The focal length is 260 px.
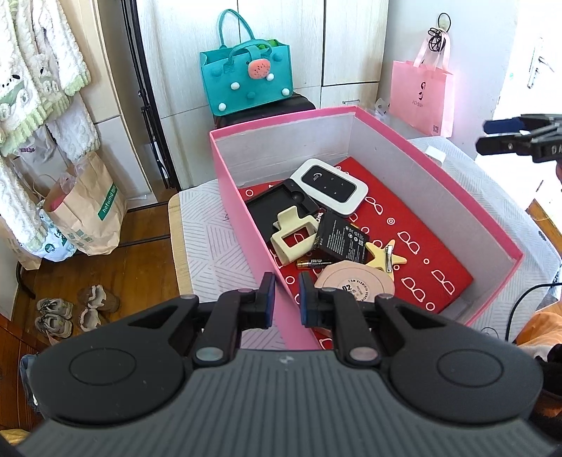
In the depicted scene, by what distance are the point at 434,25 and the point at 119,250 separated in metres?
1.716

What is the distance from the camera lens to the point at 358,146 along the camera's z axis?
358 mm

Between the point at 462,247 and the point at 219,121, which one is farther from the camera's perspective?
the point at 219,121

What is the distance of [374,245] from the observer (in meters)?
0.271

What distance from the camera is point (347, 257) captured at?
10.19 inches

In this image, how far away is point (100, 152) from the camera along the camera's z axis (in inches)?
37.38

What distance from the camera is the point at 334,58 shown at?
98.6 centimetres

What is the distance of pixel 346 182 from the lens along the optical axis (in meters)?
0.333

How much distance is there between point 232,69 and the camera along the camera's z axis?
2.317ft

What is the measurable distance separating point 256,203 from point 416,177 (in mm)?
193

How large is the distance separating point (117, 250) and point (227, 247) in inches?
42.54

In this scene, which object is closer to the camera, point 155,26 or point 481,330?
point 481,330

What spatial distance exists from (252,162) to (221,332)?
27.9 cm

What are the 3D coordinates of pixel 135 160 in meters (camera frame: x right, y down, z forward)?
(-0.689, -0.268, 1.060)

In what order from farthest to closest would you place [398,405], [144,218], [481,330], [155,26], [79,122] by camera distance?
[144,218]
[79,122]
[155,26]
[481,330]
[398,405]

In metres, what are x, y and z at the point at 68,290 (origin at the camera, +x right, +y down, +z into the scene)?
(-1.034, 0.346, 0.903)

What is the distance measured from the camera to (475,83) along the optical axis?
64.6cm

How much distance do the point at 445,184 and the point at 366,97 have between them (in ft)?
3.790

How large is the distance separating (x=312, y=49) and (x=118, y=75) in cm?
82.1

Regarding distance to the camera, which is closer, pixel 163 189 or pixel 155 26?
pixel 155 26

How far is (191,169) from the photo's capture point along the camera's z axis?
111.6 centimetres

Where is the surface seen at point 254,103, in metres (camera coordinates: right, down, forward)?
(-0.101, -0.390, 0.834)

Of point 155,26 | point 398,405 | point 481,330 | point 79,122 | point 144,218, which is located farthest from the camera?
point 144,218
